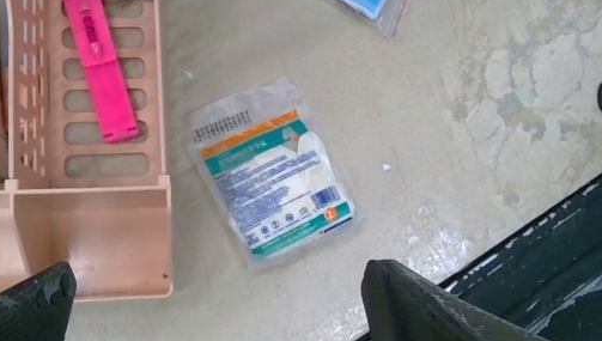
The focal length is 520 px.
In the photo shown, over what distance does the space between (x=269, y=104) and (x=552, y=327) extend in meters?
0.275

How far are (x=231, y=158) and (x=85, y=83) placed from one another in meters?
0.117

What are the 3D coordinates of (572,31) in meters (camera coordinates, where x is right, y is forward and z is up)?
(0.234, 0.468, 0.120)

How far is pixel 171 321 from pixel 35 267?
0.331 feet

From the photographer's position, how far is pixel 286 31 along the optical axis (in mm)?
404

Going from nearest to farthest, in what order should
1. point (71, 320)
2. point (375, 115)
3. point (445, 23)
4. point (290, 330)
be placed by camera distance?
point (71, 320), point (290, 330), point (375, 115), point (445, 23)

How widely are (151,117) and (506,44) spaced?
0.300 m

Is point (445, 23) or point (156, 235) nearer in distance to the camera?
point (156, 235)

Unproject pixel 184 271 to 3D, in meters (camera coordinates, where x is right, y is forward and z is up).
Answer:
(-0.082, 0.355, -0.071)

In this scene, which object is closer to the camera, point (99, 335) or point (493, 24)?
point (99, 335)

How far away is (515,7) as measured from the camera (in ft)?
1.503

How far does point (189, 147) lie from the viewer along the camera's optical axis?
36.7cm

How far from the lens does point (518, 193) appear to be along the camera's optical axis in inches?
16.85

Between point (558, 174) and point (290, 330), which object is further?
point (558, 174)

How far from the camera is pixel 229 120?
378 millimetres

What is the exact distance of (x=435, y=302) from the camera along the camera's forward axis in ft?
0.371

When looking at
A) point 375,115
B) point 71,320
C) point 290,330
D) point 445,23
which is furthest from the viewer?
point 445,23

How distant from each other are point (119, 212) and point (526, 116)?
13.11 inches

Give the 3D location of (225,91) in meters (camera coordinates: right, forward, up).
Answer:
(-0.057, 0.384, 0.059)

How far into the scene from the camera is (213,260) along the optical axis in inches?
14.21

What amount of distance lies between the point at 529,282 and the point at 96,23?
37.8 centimetres

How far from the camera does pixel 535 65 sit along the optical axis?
0.453 m

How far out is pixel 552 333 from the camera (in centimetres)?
40.6
